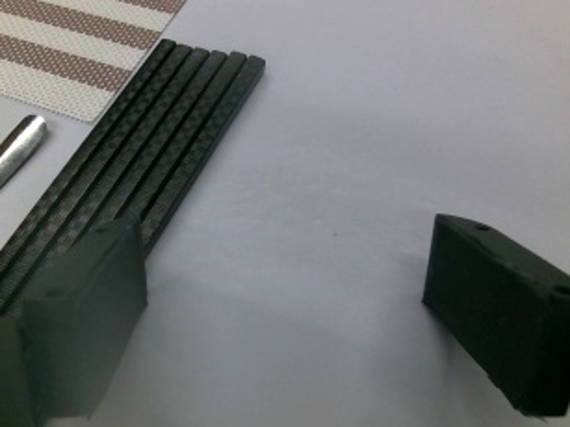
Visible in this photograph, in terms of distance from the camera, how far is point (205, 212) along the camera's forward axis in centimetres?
11.5

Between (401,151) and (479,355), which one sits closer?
(479,355)

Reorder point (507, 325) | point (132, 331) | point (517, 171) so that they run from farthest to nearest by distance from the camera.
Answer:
point (517, 171) > point (132, 331) > point (507, 325)

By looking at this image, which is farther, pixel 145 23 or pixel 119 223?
pixel 145 23

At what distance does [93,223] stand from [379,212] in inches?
3.21

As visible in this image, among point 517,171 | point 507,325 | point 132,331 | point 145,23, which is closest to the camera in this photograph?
point 507,325

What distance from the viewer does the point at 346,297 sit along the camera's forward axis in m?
0.107

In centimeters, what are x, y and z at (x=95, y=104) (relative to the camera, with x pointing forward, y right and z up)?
(13.1, -6.4, 3.7)

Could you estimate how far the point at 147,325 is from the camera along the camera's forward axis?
98mm

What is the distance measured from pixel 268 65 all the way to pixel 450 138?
6.7cm

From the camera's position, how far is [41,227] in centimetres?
10.5

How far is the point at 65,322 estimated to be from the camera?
0.058 m

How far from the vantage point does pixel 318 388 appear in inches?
3.77

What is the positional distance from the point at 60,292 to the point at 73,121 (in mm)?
88

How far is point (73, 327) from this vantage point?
5.8cm

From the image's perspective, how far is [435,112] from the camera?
14.2cm

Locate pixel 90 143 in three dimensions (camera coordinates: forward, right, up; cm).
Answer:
(11.8, -6.0, 2.1)

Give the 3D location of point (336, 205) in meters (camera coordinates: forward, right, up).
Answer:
(0.121, 0.015, 0.002)

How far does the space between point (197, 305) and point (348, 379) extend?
0.041 meters

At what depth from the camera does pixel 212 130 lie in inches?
4.89

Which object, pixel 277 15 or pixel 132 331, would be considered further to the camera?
pixel 277 15

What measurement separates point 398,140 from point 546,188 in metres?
0.047

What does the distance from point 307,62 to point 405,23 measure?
0.047m
